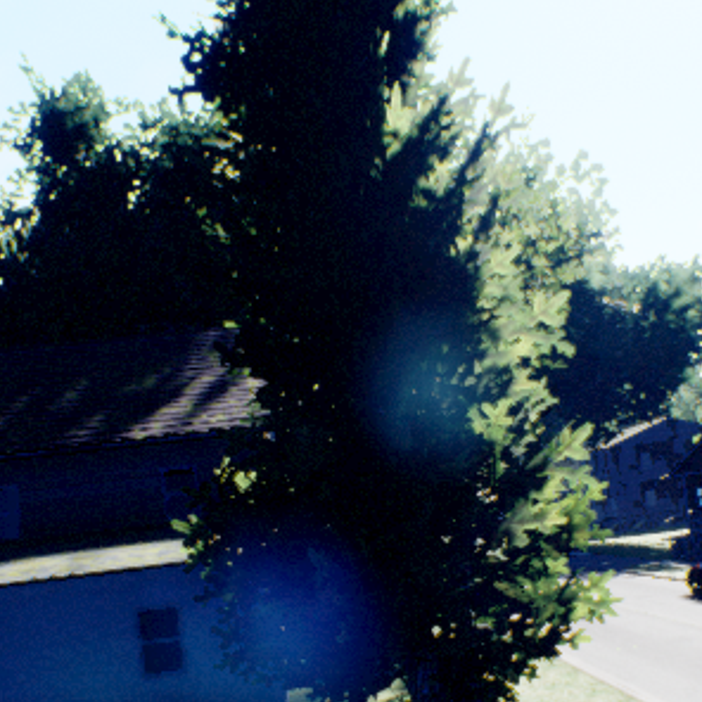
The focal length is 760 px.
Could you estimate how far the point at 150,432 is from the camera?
21.8 metres

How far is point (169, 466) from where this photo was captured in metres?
21.7

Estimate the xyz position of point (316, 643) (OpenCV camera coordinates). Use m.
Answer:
(-0.49, 4.20, 10.26)

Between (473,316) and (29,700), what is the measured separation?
12.5m

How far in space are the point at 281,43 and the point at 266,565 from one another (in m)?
8.18

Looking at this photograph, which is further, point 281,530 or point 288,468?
point 288,468

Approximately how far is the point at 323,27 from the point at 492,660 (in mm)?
9959

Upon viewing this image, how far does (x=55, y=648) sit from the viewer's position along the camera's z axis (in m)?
15.8

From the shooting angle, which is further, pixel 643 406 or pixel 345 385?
pixel 643 406

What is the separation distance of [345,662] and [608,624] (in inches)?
499

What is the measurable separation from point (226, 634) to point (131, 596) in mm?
5427

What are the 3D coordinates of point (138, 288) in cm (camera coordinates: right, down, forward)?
(-858, -225, 3207)

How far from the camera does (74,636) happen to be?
623 inches

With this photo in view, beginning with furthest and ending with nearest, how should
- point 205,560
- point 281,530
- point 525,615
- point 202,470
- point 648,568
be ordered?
point 648,568
point 202,470
point 205,560
point 525,615
point 281,530

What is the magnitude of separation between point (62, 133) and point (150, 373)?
17970 millimetres

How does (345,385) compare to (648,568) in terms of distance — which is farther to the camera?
(648,568)

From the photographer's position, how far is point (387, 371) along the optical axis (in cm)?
1090

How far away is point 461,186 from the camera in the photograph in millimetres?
12740

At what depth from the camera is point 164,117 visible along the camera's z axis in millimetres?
40832

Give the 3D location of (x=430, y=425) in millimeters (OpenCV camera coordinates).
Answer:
(1158, 1141, 10961)

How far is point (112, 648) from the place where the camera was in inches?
622

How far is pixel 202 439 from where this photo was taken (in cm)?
2193

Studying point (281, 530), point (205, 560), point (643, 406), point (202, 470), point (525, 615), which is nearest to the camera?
point (281, 530)
